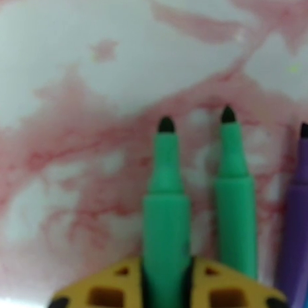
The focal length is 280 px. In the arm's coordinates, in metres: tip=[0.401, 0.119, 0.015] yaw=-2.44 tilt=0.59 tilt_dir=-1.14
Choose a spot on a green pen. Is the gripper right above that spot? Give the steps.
Green pen: pixel (165, 203)
Where the gripper would land: (178, 273)
Offset right in the picture ≈ -0.006 m
Offset up in the picture ≈ 0.029 m
Picture right, in the arm's axes = (cos(yaw), sin(yaw)) = (cos(-2.44), sin(-2.44)) = (-0.764, -0.645)
Picture up, in the arm's axes = (-sin(yaw), cos(yaw)) = (0.645, -0.764)
Move = offset right × picture right + offset up × picture up = -0.006 × (-0.764, -0.645) + 0.029 × (0.645, -0.764) = (0.023, -0.018) m
Goal = tip + move = (0.401, 0.119) + (0.023, -0.018) = (0.424, 0.101) m
Length of the move = √(0.023² + (-0.018)²) = 0.029 m
Lined up (within 0.02 m)? 0.029 ≥ 0.02, so no
